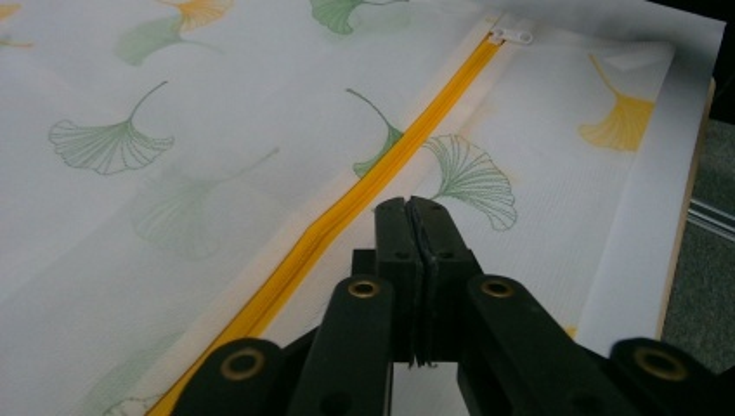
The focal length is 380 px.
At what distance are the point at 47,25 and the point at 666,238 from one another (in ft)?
1.097

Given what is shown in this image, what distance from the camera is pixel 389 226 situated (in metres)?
0.087

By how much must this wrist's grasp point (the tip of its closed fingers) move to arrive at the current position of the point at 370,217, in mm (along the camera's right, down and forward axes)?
(-9, -4, 32)

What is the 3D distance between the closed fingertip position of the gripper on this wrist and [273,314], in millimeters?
50

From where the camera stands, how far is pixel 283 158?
0.531ft

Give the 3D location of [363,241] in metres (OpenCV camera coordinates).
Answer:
(-0.002, 0.012, 0.140)

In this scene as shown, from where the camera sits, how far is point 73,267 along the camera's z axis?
0.131 meters

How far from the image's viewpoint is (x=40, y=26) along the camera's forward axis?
0.219 metres

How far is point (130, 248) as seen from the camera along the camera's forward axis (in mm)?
136

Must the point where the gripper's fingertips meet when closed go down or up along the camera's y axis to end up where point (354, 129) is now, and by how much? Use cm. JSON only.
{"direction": "up", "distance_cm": 4.4}

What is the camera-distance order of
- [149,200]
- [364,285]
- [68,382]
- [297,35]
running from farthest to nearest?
[297,35], [149,200], [68,382], [364,285]

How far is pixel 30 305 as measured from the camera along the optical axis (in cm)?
12.2

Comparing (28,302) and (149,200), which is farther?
(149,200)

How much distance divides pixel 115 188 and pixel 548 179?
17.9cm

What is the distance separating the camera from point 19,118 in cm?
17.4

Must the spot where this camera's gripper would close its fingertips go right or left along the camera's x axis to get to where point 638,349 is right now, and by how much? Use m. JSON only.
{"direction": "right", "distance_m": 0.032}

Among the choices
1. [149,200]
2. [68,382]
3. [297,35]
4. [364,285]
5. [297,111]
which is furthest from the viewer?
[297,35]

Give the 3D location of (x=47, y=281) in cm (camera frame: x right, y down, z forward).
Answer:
(-10.9, 2.5, 12.7)

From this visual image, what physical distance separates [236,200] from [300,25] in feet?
0.432

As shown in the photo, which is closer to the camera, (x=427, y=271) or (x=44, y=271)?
(x=427, y=271)

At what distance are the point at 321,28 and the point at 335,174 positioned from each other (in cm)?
11.4

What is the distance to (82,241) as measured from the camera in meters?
0.137

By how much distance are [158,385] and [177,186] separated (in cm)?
7.6

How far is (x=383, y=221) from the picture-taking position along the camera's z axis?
3.53 inches

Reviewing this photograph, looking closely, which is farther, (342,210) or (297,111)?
(297,111)

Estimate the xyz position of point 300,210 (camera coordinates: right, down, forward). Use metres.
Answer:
(-0.026, 0.001, 0.147)

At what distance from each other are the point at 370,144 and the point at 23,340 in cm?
13.8
